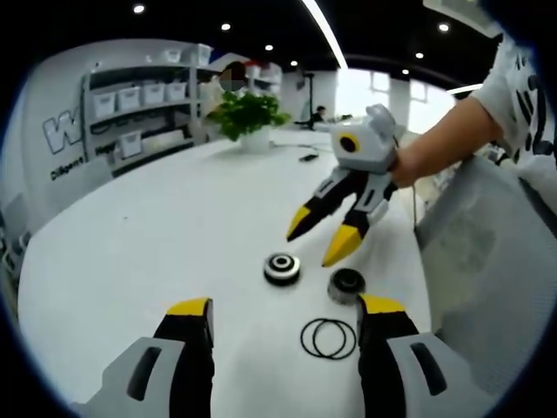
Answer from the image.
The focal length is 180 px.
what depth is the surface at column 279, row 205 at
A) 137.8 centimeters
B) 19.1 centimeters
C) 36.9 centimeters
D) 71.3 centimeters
C

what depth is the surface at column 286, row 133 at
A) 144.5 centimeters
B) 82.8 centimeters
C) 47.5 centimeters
A

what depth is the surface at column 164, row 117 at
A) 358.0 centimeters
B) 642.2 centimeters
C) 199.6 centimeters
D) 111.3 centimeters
C

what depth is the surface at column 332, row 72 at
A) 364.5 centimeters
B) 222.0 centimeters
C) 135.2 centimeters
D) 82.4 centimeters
A

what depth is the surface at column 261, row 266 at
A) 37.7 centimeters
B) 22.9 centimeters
B

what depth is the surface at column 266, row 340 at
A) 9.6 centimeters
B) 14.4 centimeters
B

